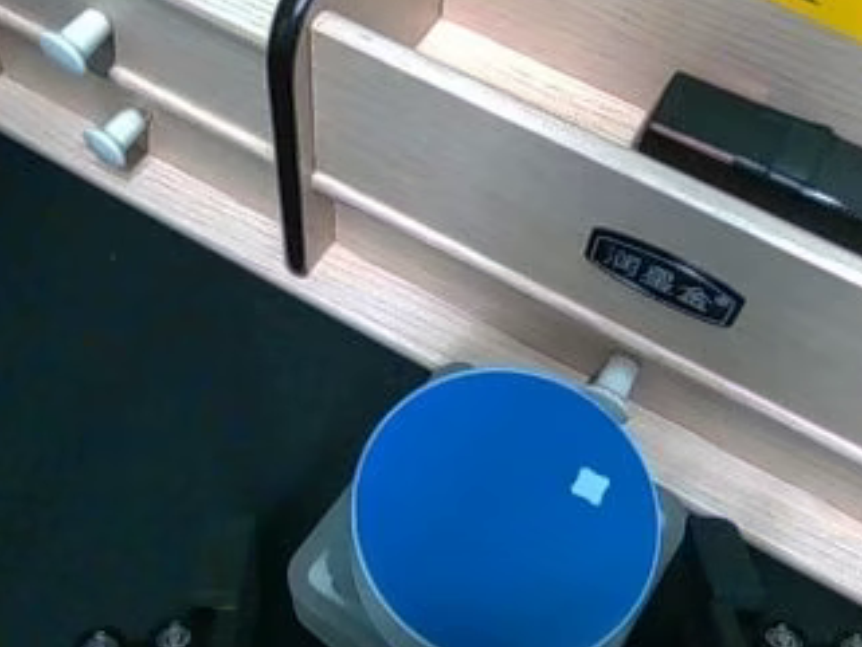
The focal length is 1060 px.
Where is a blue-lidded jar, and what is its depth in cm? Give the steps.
Position in the image: (495, 543)
Opposite edges: (357, 464), (631, 634)
Span in the image = √((631 - 357)² + (634 - 464)²) = 322 px
Real span ≈ 5.3 cm
Distance = focal length × real span / span in the image = 1060 × 5.3 / 322 = 17.4 cm
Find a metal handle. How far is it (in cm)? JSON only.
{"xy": [616, 379], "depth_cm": 23.0}
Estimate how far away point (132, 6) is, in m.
0.224
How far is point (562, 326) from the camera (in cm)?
23.3
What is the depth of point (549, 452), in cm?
18.8
